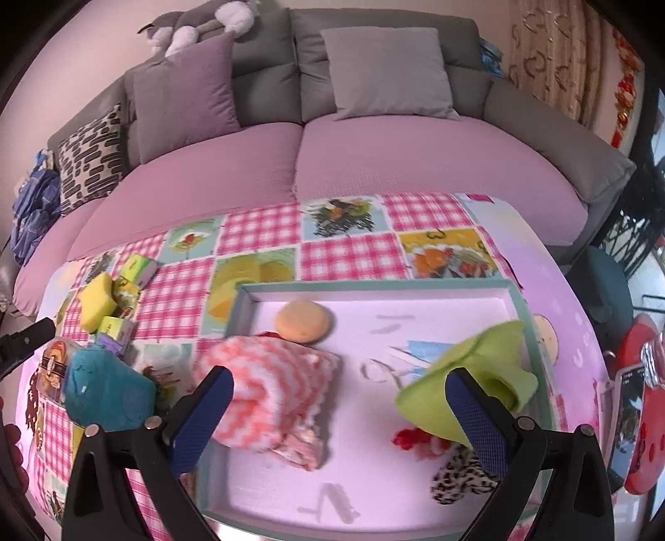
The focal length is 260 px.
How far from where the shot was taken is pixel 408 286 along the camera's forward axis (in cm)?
24.1

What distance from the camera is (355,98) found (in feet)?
1.935

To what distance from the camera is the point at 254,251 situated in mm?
321

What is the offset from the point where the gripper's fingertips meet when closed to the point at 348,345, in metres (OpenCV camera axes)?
(0.009, 0.011, 0.104)

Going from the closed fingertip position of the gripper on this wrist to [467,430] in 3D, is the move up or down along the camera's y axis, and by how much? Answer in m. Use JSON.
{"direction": "down", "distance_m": 0.017}

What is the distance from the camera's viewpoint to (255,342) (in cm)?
18.2

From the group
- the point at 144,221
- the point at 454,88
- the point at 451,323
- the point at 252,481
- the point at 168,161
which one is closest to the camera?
the point at 252,481

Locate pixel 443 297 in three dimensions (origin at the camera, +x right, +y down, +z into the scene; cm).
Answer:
(10.8, 0.4, 24.6)

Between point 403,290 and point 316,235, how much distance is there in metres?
0.143

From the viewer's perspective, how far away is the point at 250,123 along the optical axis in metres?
0.696

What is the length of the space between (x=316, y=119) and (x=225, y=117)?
0.307 meters

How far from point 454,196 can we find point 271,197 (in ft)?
1.055

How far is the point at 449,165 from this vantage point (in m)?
0.444

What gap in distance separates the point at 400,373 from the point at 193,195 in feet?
1.684

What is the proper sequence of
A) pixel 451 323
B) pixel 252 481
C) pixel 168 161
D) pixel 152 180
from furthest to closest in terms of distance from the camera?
pixel 168 161
pixel 152 180
pixel 451 323
pixel 252 481

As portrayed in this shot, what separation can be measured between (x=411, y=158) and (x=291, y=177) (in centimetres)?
25.5

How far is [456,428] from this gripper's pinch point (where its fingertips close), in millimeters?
93

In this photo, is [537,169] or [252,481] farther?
[537,169]

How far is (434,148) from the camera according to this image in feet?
1.597

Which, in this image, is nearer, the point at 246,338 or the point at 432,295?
the point at 246,338

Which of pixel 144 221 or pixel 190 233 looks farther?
pixel 144 221

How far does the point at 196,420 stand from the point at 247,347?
0.346 ft

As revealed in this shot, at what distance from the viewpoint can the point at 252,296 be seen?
0.869 ft

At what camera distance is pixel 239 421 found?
162 millimetres

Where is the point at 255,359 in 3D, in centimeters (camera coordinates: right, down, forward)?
(-5.5, 4.4, 16.1)

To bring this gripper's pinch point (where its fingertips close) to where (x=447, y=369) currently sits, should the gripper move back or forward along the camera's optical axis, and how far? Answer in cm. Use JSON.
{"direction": "forward", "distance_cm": 3.5}

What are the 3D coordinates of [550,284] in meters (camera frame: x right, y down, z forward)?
(0.282, -0.012, 0.252)
